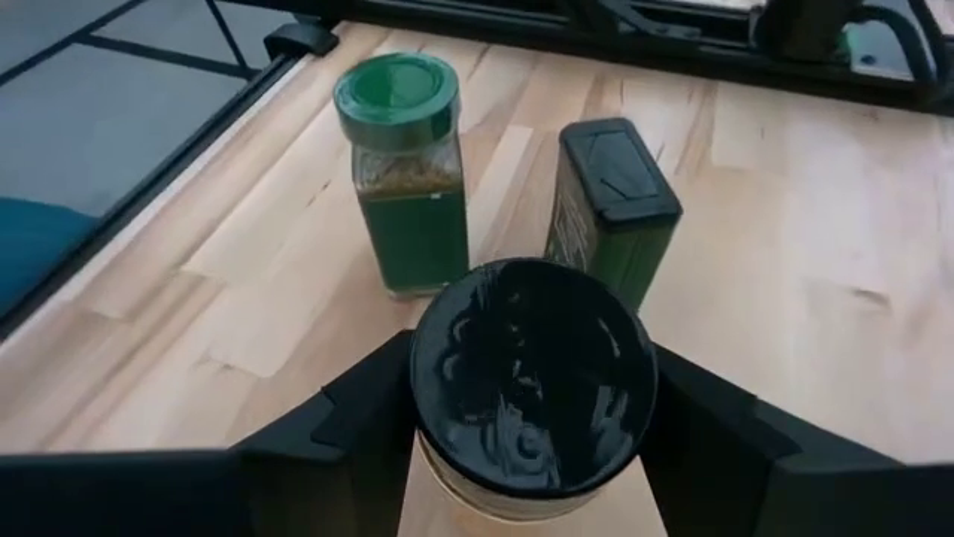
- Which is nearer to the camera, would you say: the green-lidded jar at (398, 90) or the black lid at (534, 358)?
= black lid
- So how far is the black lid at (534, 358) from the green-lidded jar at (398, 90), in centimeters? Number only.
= 12.5
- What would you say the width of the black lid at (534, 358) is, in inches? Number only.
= 1.7
